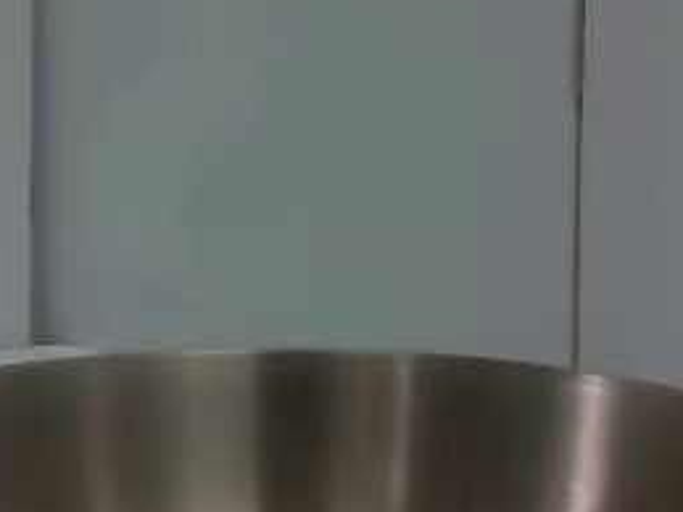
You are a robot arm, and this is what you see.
Next: the spot at (407, 473) or the spot at (77, 288), which is closer to the camera? Answer: The spot at (407, 473).
Next: the spot at (309, 238) or the spot at (431, 481), which is closer to the camera? Answer: The spot at (431, 481).
Next: the spot at (225, 85) or the spot at (72, 481), which is closer to the camera? Answer: The spot at (72, 481).
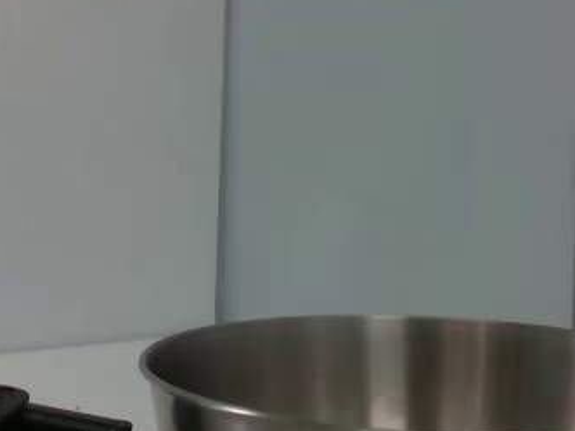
Next: the spot at (485, 99) or the spot at (309, 49), which is closer to the camera? Answer: The spot at (485, 99).
